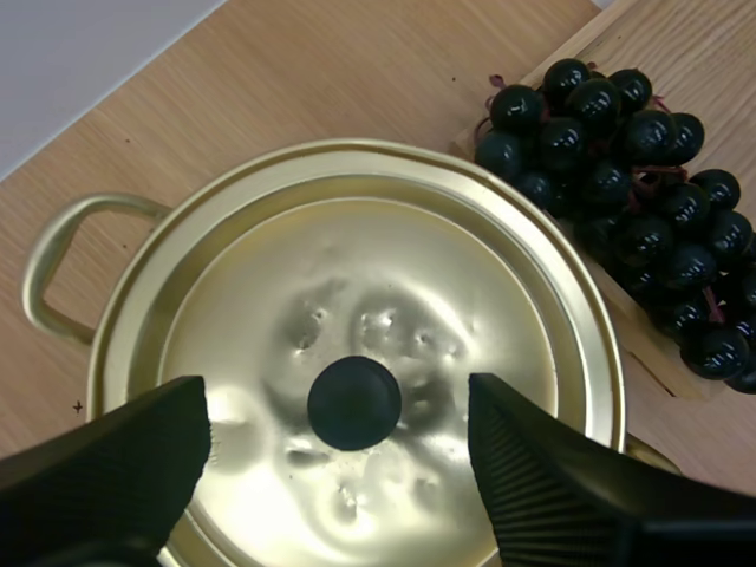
Prompt: To pick up the knob, how wide is it across? Use a full sentence.
Response: To fit around the knob, the fingers should spread 0.028 m.

Prompt: What's the camera's distance to the lid? Use a full sentence.
Response: The camera sees the lid at a depth of 0.151 m.

Prompt: Where along the depth axis is the knob, counting from the camera? Use a full sentence.
Response: The picture puts the knob at a depth of 0.136 m.

